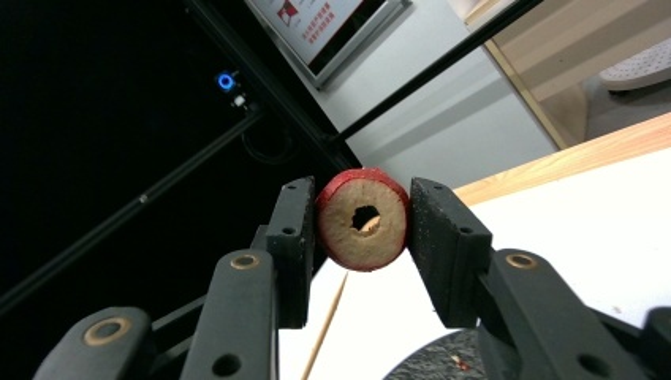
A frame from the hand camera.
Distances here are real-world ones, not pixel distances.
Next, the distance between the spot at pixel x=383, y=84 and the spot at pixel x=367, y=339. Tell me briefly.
Straight line: 137.2 cm.
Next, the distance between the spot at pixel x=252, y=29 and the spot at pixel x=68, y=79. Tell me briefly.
Straight line: 74.0 cm.
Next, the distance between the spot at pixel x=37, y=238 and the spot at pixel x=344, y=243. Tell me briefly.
Straight line: 128.0 cm.
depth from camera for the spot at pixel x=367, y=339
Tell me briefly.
Somewhere near 37.0 cm.
